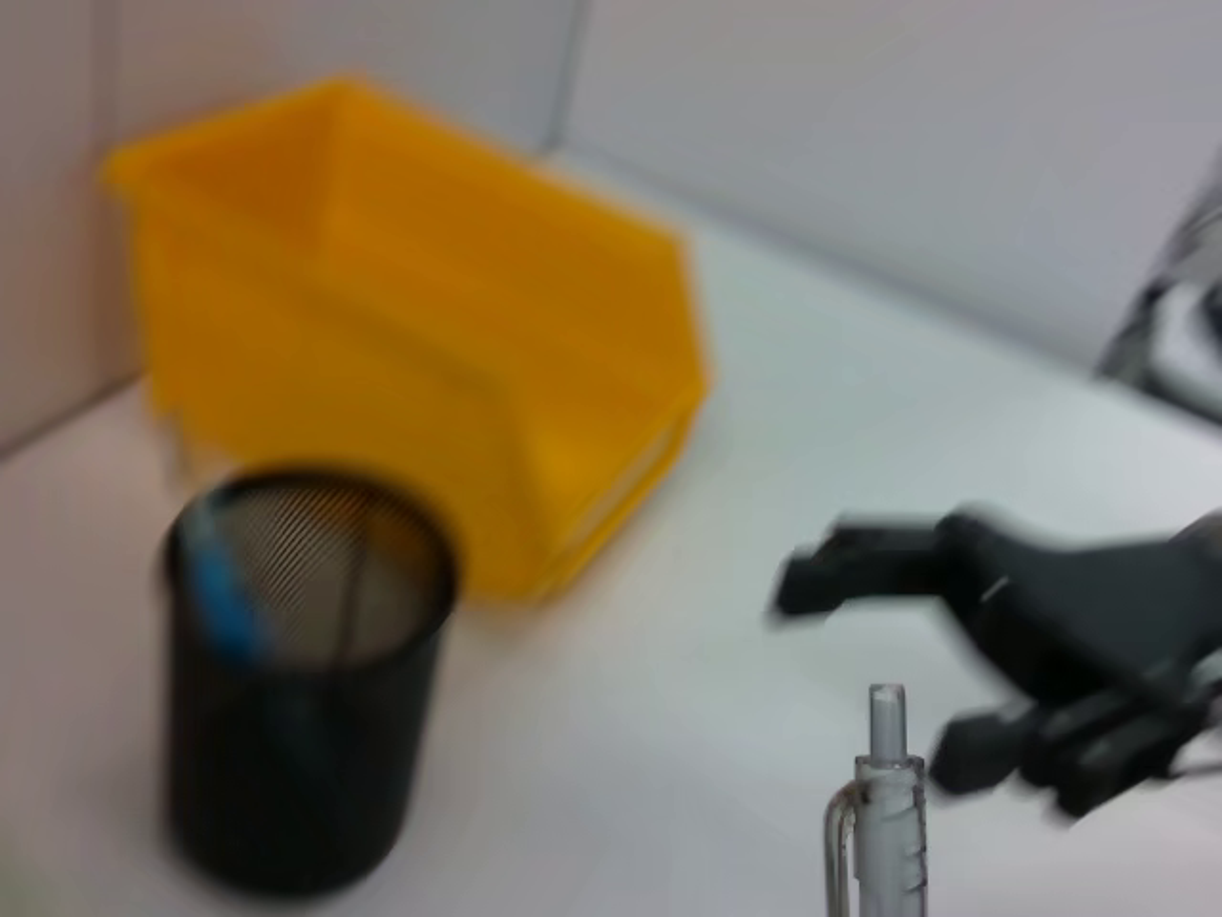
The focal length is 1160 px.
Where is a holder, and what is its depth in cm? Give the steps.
Pixel: (308, 702)
Edge pixels: (168, 687), (433, 682)
Apparent size = sqrt((433 - 168)^2 + (687 - 682)^2) = 265 px
Actual size: about 7.1 cm
Depth = focal length * actual size / apparent size = 1160 * 7.1 / 265 = 31.1 cm
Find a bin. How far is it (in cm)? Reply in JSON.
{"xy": [417, 388], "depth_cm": 40.8}
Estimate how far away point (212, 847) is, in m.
0.34
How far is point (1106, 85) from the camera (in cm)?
66.4
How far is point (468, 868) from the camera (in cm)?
38.6
